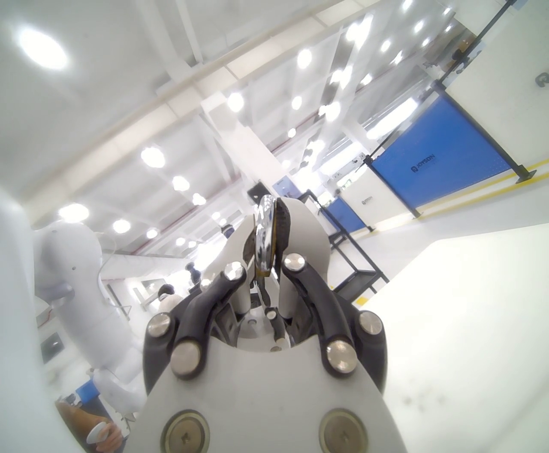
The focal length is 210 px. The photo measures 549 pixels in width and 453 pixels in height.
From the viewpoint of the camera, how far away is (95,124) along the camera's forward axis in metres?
2.965

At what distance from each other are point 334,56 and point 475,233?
180.57 inches

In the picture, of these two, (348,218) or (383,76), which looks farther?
(383,76)

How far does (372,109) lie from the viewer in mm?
5765

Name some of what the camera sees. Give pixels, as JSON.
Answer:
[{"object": "padlock", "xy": [261, 245]}]

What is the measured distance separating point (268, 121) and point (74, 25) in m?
3.502

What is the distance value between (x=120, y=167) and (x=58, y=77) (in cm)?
153.9

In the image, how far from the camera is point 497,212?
1.578 metres

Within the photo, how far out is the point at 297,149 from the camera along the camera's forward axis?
5.823m

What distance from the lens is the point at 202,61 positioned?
3195 millimetres

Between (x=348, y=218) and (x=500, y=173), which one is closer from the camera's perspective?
(x=500, y=173)

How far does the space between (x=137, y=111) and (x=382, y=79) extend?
5780mm

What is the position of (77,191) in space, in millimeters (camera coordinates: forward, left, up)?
(3016, 3048, 399)

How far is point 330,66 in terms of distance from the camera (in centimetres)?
439.2

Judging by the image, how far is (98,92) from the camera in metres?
2.666

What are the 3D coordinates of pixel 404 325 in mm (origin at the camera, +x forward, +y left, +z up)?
(403, -262, -218)

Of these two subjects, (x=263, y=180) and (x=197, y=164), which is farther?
(x=197, y=164)

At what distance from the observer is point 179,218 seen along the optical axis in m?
5.788
